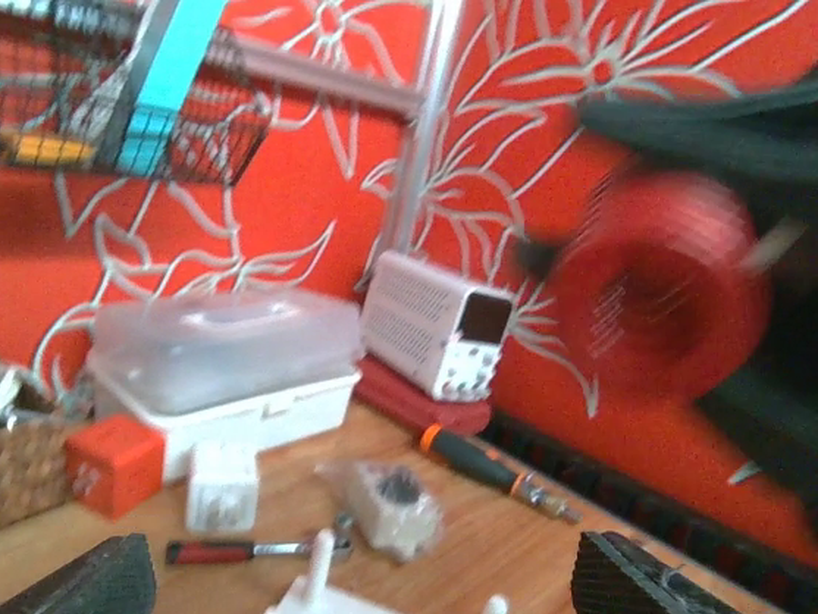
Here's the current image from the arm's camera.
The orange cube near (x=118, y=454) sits 41 cm from the gripper's fingertips.
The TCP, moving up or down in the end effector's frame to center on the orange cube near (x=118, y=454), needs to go 19 cm down.
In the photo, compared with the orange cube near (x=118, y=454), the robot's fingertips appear lower.
